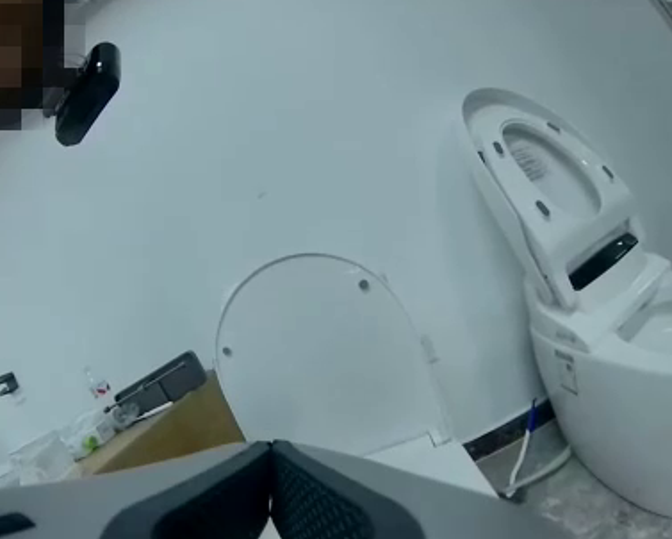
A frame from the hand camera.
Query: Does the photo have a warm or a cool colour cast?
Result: A cool, bluish cast
Query: Is the surface at column 302, row 116 in excess of 10in from the lens?
Result: Yes
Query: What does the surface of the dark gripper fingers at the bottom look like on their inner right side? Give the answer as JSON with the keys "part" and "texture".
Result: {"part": "inner face of the right gripper finger", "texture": "fine textured grid or mesh pattern"}
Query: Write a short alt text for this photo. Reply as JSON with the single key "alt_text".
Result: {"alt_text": "Wide-angle view over dark gripper fingers of white toilets with raised lids against a plain pale wall, with a cardboard box of items at the left."}
Query: So how far away from us is the raised lid seen at column 314, row 350 in this picture?
Result: 17.7in
Query: The surface at column 460, row 434 closer than 43in to the lens?
Result: Yes
Query: Can you tell how far the surface at column 218, row 234 is from the camera?
Result: 29.8in
